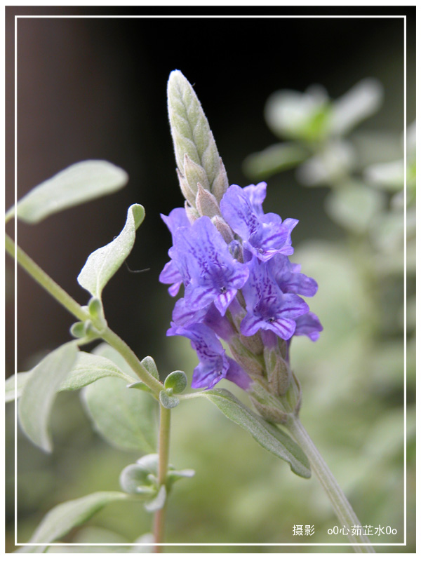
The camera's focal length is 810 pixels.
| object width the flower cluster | 1 inch. |
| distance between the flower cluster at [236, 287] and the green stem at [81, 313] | 1 inch. |
